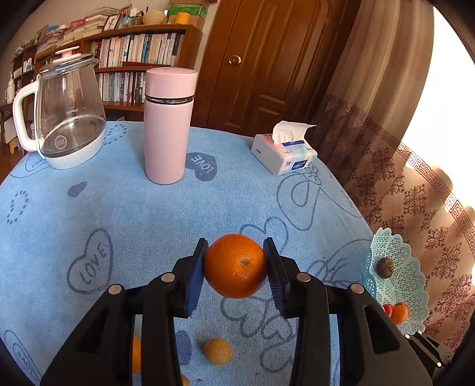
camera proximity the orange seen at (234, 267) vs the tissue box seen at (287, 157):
the orange
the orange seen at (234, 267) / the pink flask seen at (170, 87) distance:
183 mm
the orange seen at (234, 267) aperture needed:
36 mm
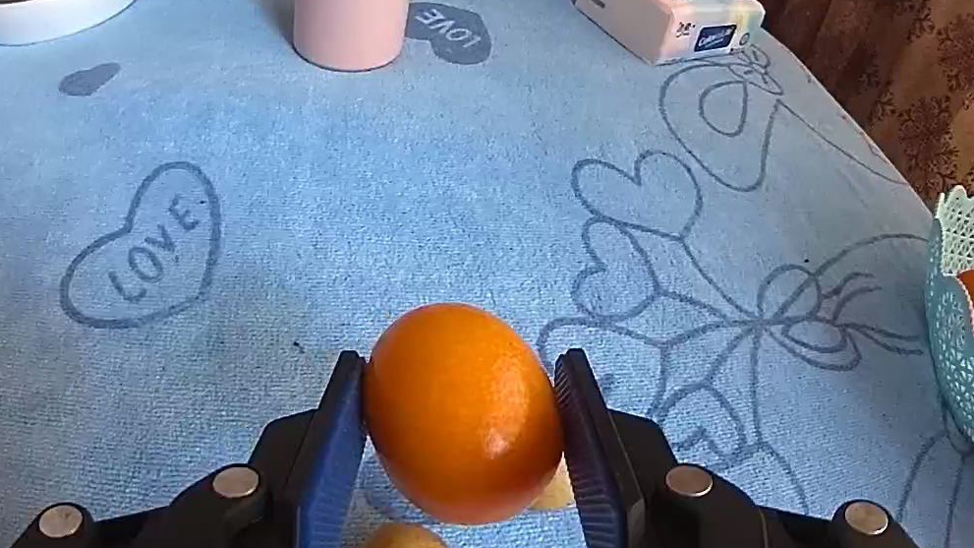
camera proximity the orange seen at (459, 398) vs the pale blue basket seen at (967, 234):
the orange
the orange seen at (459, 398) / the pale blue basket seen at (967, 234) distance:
358 mm
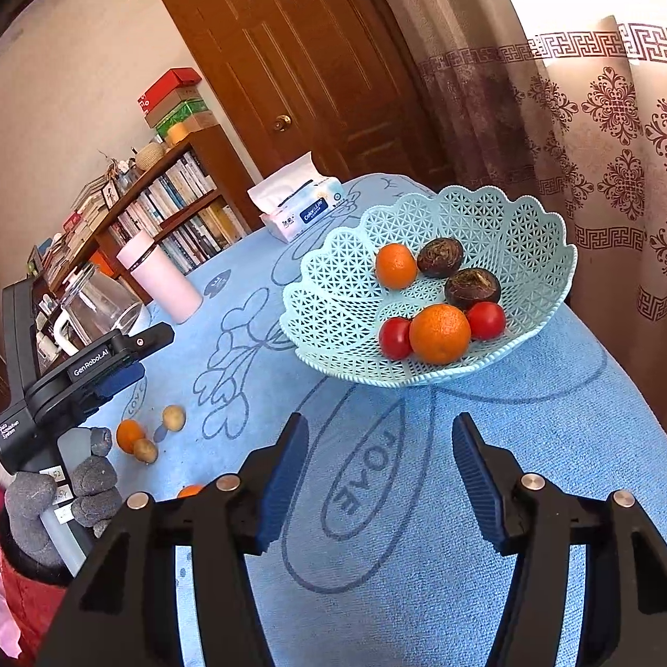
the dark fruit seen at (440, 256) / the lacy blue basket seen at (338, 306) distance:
95 mm
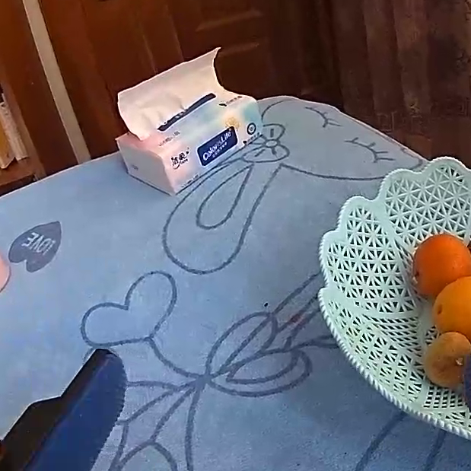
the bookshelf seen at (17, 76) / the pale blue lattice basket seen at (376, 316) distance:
1133 mm
